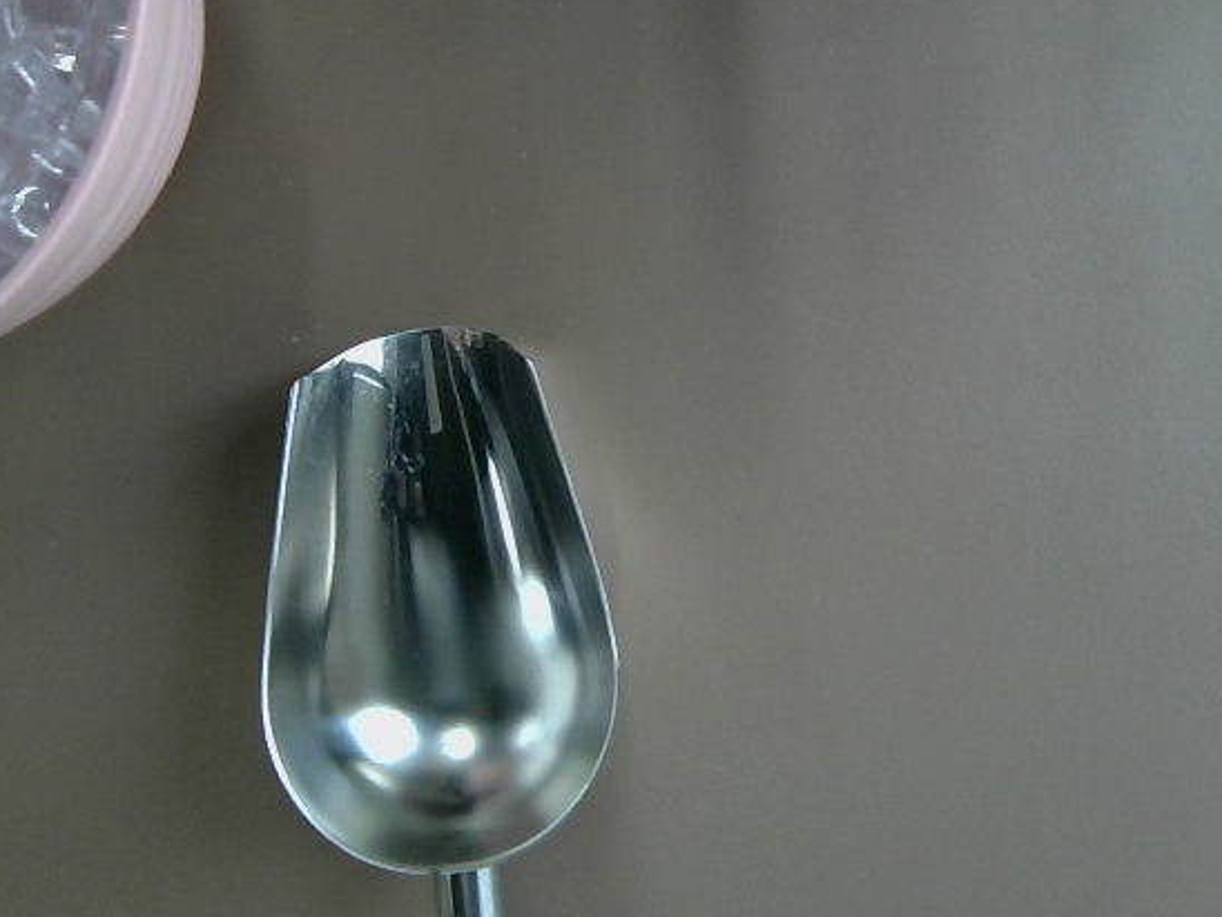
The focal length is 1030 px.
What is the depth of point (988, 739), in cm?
31.6
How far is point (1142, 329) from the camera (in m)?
0.309
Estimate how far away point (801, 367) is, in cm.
31.1
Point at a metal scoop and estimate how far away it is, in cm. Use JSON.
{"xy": [435, 628], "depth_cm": 28.7}
